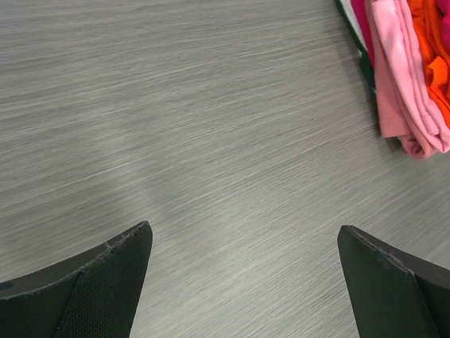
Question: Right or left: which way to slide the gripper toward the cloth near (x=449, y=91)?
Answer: right

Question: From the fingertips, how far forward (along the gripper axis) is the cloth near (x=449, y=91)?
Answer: 21.6 cm

